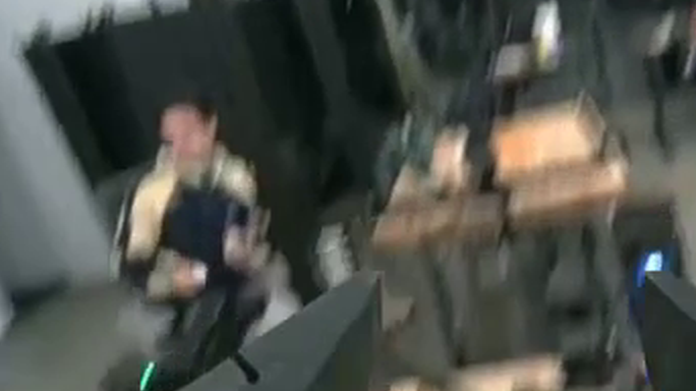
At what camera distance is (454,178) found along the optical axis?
217.5cm

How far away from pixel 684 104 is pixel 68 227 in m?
4.131

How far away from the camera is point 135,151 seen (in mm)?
3977

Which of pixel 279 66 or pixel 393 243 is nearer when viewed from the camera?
pixel 393 243

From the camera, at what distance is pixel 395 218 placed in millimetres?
2094

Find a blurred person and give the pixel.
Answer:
[192,241]

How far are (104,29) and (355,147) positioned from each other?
1.959m

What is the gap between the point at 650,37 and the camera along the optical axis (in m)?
4.099

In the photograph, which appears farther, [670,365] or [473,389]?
[473,389]

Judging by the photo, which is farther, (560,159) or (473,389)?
(560,159)

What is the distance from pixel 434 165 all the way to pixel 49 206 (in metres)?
3.104

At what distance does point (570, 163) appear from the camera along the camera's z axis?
179.1 centimetres

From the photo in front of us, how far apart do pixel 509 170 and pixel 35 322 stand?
388.7 centimetres

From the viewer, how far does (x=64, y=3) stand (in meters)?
4.103

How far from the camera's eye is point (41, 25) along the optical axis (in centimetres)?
417.3

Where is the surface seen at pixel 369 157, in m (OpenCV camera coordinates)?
(0.084, -0.134, 2.390)

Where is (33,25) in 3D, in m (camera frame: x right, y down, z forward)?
(-1.789, -0.985, 4.187)

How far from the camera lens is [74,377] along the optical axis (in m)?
3.742
